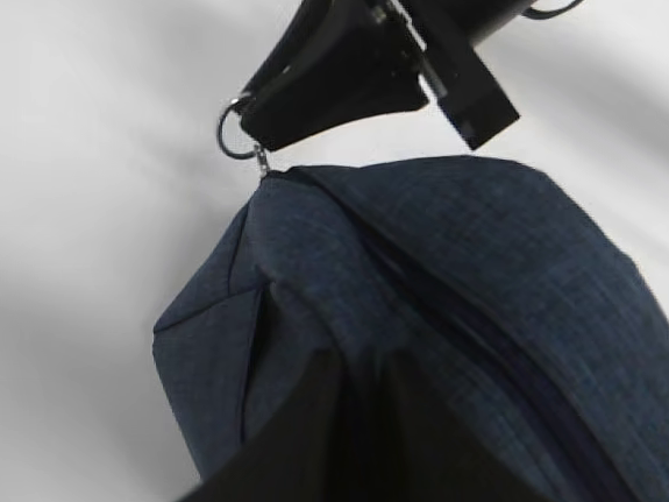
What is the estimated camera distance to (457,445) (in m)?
0.082

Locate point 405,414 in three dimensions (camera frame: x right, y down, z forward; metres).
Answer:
(0.011, 0.026, 0.092)

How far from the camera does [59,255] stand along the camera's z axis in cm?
32.8

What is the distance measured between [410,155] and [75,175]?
0.211 metres

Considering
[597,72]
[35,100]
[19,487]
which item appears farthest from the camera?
[597,72]

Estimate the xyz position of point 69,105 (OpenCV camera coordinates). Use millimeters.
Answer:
(-164, -90, 359)

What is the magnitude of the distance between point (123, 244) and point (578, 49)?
1.206ft

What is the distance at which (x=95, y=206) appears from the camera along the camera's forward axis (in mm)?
340

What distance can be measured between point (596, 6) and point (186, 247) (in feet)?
1.255

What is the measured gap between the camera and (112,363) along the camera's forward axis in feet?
1.030

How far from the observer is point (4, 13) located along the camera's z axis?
1.219ft

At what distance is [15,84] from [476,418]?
356mm

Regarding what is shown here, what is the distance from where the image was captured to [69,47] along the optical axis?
37.2 cm

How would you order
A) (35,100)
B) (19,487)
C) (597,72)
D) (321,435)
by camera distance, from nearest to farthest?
(321,435)
(19,487)
(35,100)
(597,72)

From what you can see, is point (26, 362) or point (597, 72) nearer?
point (26, 362)

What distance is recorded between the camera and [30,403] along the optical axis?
0.301 m

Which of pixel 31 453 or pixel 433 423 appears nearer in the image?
pixel 433 423

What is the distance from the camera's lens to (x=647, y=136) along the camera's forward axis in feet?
1.399

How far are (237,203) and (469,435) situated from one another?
288 millimetres

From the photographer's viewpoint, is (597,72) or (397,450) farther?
(597,72)

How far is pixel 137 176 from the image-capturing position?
1.152ft

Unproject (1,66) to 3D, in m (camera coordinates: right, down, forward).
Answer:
(-0.206, -0.114, 0.359)

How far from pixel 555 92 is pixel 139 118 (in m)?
0.300
